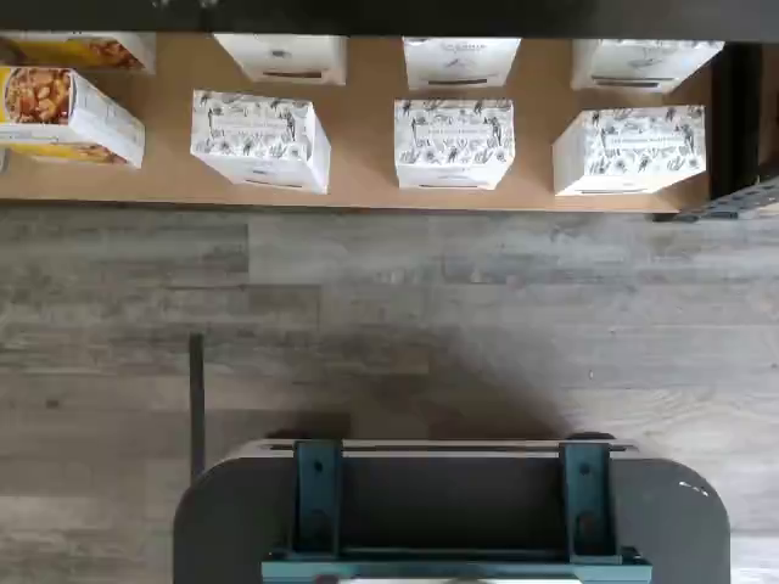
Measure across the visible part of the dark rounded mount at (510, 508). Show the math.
True size ≈ 50.4 cm
Opposite edges: (177, 508), (724, 508)
Size in pixels = 724 − 177 = 547 px
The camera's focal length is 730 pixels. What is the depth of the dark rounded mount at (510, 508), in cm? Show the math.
Depth = focal length × true size / size in pixels = 730 × 50.4 / 547 = 67.3 cm
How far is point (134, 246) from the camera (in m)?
1.00
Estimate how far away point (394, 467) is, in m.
0.69
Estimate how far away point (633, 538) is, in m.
0.68
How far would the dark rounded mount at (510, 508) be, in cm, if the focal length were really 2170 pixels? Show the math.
Depth = focal length × true size / size in pixels = 2170 × 50.4 / 547 = 199.9 cm
